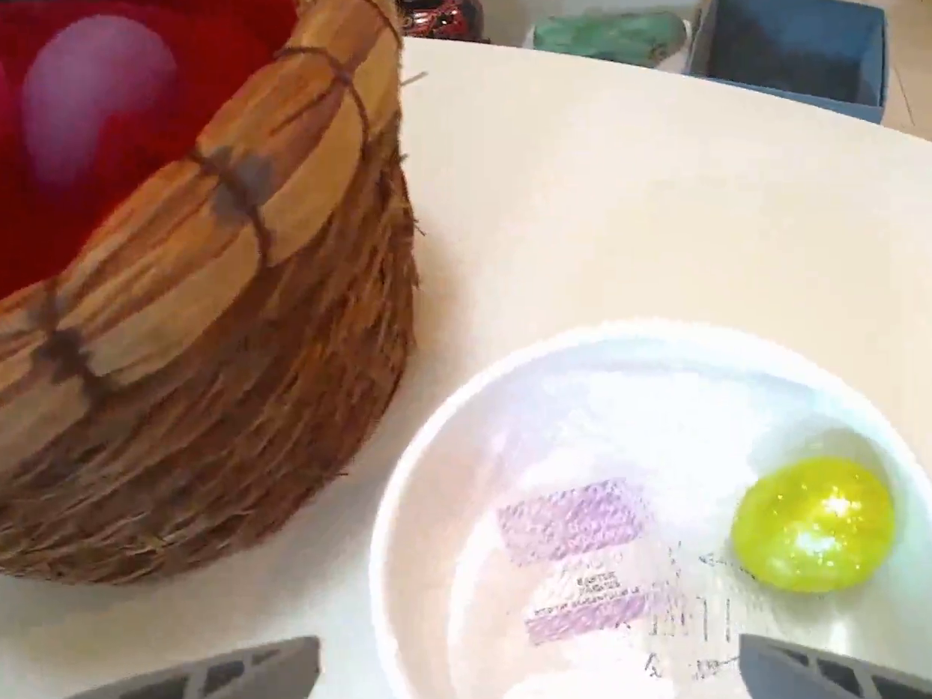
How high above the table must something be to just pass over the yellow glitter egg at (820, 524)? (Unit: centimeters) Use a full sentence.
The top of the yellow glitter egg at (820, 524) is 5.1cm above the table.
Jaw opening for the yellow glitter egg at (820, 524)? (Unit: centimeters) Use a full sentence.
In reality, the yellow glitter egg at (820, 524) is 4.0cm wide.
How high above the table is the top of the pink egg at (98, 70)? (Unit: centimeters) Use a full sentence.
The top of the pink egg at (98, 70) is 13.6cm above the table.
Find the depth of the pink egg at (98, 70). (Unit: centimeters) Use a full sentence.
The pink egg at (98, 70) lies at roughly 15.8cm from the camera.
